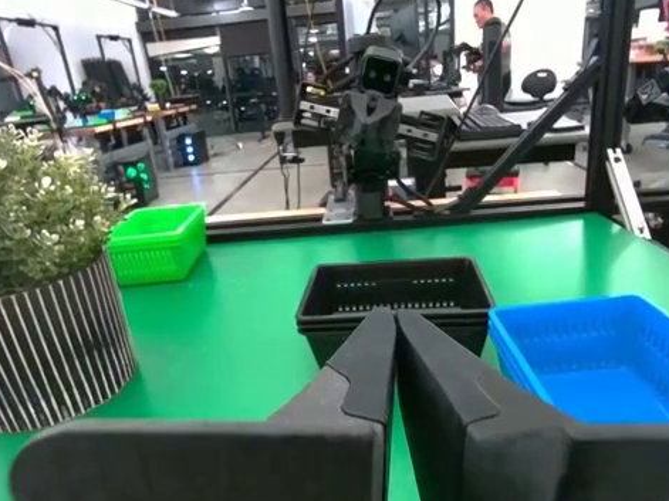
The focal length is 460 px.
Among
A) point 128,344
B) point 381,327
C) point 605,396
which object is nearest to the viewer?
point 381,327

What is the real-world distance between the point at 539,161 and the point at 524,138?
0.275m

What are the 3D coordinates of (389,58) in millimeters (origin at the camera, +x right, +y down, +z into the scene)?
(66, -228, 546)

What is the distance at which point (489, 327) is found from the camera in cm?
32.4

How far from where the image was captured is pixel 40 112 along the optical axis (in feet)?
11.200

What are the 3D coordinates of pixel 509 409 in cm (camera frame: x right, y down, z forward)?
(2.4, 2.1, 6.1)

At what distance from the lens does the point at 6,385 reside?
349 millimetres

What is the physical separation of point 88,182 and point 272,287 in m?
0.253

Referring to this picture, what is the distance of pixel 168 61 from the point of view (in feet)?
12.576

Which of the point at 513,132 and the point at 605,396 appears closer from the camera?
the point at 605,396

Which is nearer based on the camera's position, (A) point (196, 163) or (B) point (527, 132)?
(B) point (527, 132)

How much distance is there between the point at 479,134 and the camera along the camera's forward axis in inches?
42.21

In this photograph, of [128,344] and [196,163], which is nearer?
[128,344]

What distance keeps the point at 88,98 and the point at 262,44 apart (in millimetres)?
1373

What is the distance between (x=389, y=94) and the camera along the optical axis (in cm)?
56.7

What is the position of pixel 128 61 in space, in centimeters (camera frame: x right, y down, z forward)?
(-166.0, -152.6, 377.4)

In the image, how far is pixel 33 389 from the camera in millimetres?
356

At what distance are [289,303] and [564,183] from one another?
66.3 centimetres

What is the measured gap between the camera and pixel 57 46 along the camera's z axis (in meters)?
3.448

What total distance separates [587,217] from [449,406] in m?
0.730

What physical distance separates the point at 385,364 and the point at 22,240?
332 mm

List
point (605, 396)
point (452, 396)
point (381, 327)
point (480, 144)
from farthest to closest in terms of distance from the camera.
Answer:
point (480, 144), point (605, 396), point (381, 327), point (452, 396)

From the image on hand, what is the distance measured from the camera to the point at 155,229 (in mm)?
720
